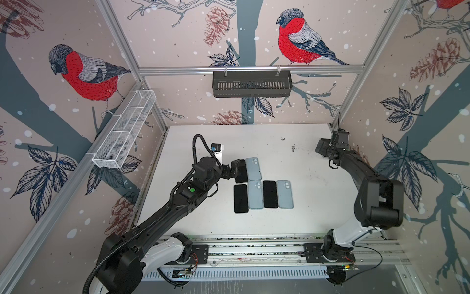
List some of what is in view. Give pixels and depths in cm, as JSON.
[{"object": "aluminium mounting rail", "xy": [251, 251], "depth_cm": 76.4}, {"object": "white wire mesh basket", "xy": [111, 153], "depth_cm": 71.2}, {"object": "black hanging basket", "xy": [235, 84], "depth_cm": 110.2}]
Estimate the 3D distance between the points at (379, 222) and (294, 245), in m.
0.409
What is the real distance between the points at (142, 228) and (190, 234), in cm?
41.1
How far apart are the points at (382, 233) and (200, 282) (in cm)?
84.6
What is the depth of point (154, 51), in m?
0.909
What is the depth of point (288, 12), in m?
0.803
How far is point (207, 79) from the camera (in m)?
1.041
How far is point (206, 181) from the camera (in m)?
0.592
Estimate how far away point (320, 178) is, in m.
0.986
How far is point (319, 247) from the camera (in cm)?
75.5
